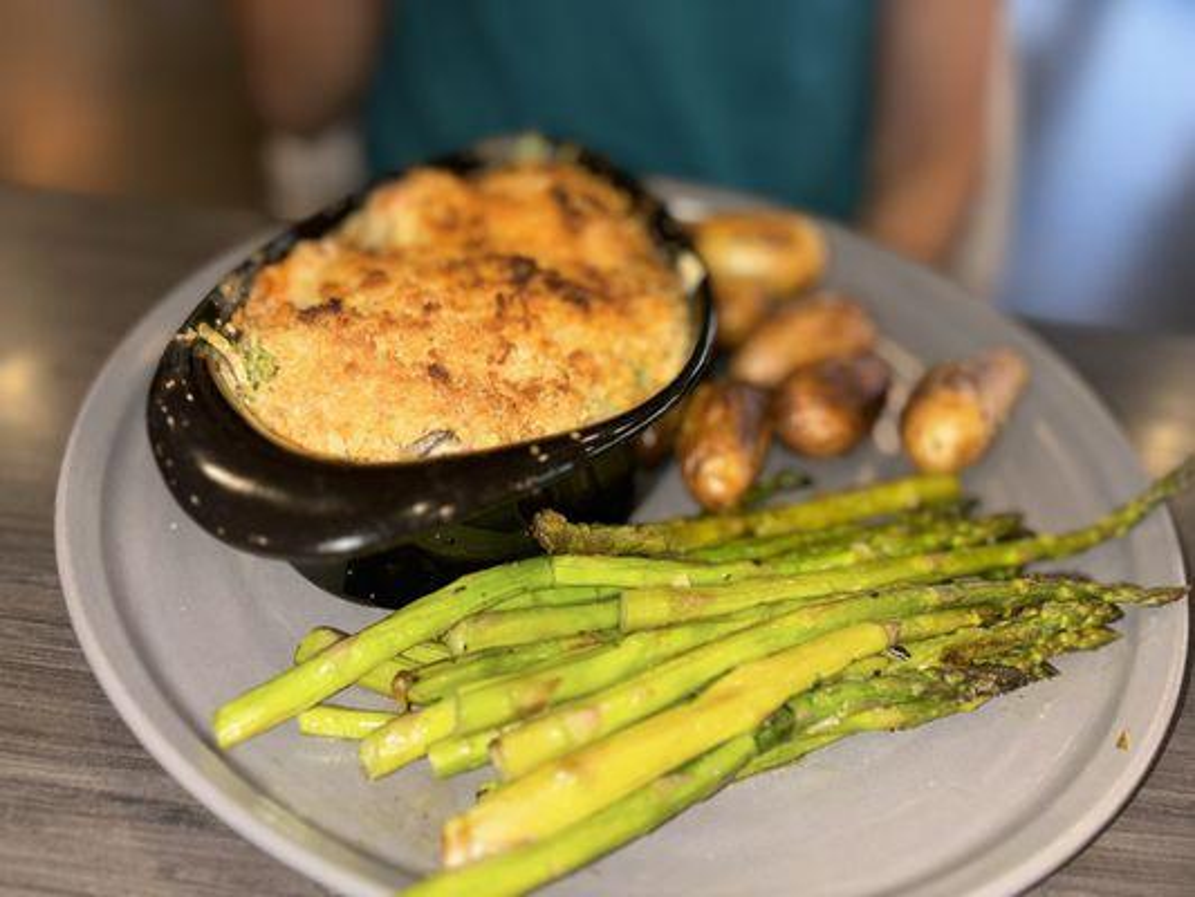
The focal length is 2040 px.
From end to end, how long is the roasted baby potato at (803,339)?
4.7 centimetres
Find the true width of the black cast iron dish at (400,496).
13.4 centimetres
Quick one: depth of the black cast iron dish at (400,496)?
49.2 centimetres
